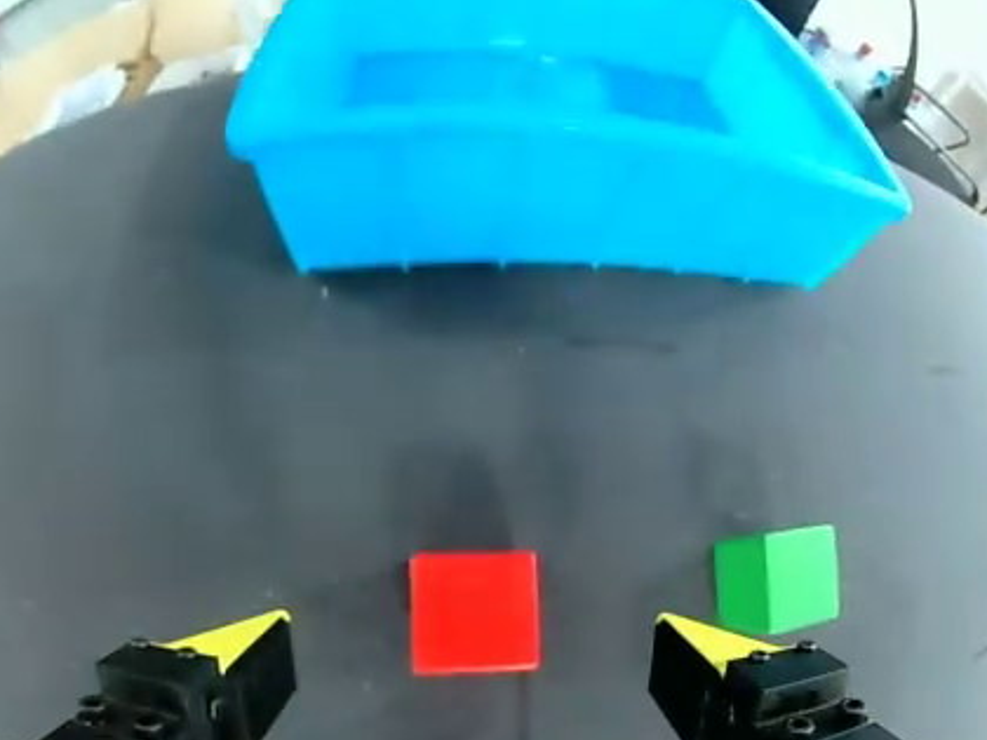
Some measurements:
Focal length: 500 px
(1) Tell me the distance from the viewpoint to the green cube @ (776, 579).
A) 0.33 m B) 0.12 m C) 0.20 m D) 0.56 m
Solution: B
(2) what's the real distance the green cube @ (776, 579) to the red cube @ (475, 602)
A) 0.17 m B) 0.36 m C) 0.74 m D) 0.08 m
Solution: D
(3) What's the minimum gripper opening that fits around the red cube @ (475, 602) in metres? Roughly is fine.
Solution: 0.03 m
